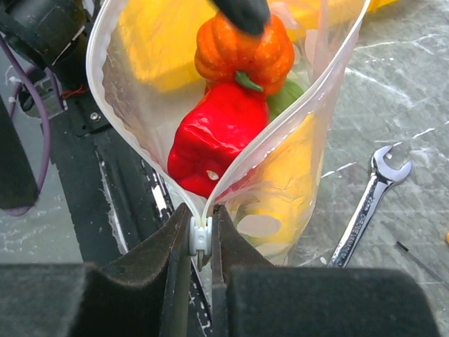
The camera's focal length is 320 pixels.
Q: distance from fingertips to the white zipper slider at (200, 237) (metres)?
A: 0.030 m
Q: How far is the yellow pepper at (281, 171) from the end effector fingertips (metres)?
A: 0.042 m
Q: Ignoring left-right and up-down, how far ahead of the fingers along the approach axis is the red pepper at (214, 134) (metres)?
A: 0.072 m
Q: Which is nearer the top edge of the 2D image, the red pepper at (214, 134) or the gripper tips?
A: the red pepper at (214, 134)
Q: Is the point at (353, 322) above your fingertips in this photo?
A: no
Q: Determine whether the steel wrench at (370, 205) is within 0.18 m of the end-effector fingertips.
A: no
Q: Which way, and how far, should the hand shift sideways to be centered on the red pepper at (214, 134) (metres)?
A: 0.005 m to the right
